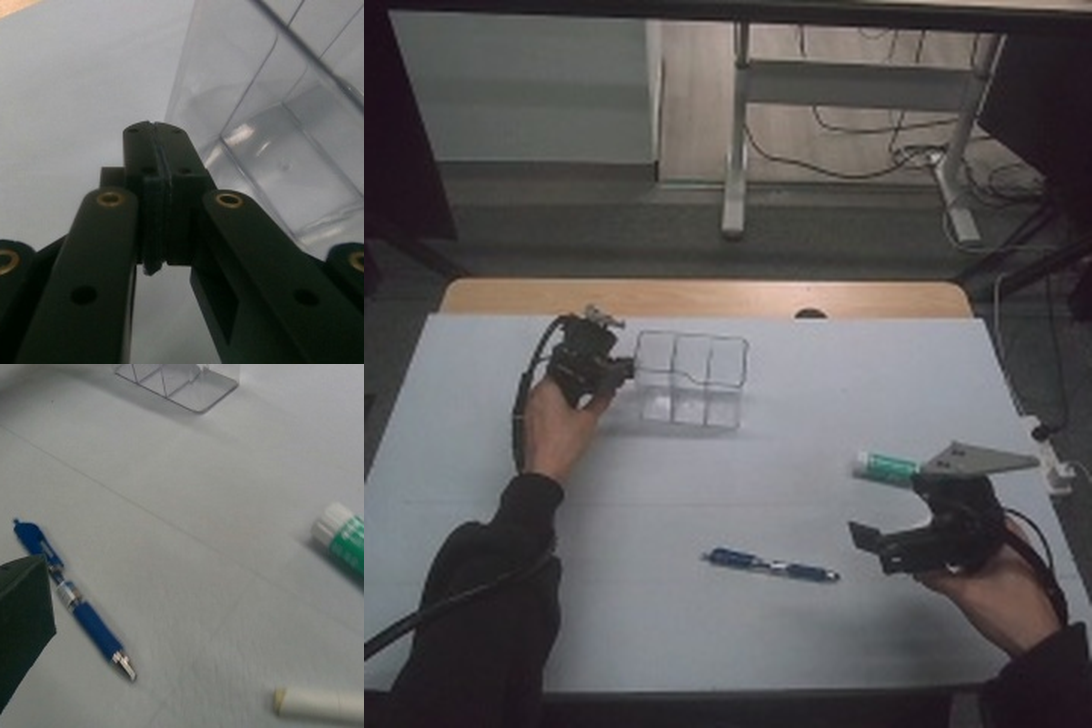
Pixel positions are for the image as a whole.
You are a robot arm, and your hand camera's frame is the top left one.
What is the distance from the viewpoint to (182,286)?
135 mm

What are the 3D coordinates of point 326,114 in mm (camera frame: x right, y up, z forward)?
(75, 35, 187)

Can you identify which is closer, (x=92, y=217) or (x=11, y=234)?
(x=92, y=217)

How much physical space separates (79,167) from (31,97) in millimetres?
47

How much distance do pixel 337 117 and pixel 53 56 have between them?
153mm

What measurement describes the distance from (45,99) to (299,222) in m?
0.133

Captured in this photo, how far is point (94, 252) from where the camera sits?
62 millimetres

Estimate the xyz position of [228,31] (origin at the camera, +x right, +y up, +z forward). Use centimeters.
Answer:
(2.6, 8.8, 19.8)

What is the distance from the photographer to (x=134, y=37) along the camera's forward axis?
0.597 feet

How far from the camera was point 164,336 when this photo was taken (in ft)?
0.413

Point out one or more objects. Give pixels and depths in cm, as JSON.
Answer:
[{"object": "box wall", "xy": [323, 114], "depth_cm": 18.6}]

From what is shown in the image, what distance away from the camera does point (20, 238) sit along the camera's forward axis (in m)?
0.127

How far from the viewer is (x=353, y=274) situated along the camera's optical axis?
0.068m

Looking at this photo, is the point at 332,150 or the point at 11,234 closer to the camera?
the point at 11,234

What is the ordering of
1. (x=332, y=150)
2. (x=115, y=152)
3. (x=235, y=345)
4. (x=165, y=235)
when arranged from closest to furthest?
(x=235, y=345) → (x=165, y=235) → (x=115, y=152) → (x=332, y=150)

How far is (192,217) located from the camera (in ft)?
0.293

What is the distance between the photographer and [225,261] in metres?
0.070

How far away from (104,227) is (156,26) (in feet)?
0.505
